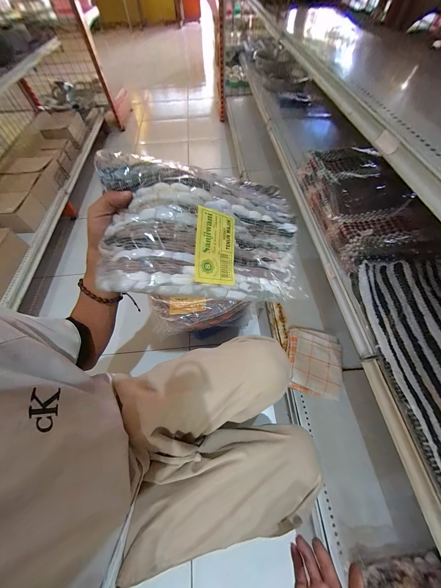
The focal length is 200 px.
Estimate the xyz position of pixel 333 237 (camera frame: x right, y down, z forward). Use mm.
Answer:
(273, -135, 485)

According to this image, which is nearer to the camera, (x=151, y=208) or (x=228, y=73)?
(x=151, y=208)

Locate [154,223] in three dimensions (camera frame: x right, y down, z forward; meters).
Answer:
(-0.079, -0.085, 0.243)

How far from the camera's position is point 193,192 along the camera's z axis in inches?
10.31

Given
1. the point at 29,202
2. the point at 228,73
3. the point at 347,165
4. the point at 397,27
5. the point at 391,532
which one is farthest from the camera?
the point at 228,73

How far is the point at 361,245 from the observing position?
422 mm

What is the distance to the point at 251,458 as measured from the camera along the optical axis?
13.69 inches

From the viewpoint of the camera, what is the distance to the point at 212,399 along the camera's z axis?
0.324 m

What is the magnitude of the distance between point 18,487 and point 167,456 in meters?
0.230

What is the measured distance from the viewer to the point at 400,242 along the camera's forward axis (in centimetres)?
41.0

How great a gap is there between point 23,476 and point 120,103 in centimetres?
259.2

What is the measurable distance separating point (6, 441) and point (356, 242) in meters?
0.602

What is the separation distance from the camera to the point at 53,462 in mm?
220

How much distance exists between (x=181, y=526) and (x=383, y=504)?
0.435 metres

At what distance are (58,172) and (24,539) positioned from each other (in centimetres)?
137.6

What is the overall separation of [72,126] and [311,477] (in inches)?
85.93

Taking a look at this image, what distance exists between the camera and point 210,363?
34.2 cm

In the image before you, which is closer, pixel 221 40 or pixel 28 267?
pixel 28 267

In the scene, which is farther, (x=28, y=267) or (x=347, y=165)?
(x=28, y=267)

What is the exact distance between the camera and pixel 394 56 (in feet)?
2.431

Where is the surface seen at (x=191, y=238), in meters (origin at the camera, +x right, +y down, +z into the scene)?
(-0.038, -0.071, 0.258)

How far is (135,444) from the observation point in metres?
0.348

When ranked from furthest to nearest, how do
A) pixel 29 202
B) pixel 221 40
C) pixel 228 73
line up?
pixel 228 73 → pixel 221 40 → pixel 29 202
